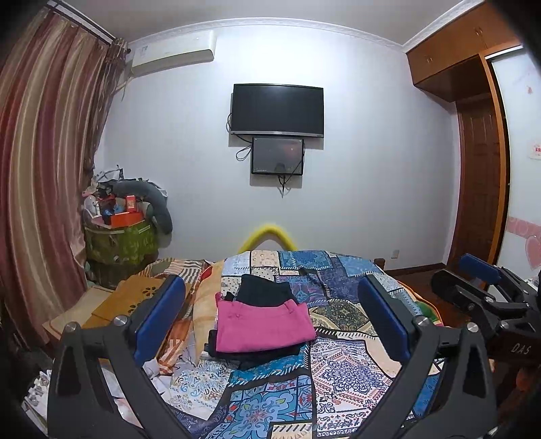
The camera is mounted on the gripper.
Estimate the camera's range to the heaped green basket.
1.23m.

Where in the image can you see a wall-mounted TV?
(277,110)

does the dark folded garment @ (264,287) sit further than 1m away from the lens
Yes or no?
No.

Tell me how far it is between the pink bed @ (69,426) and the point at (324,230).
No pink bed in this image.

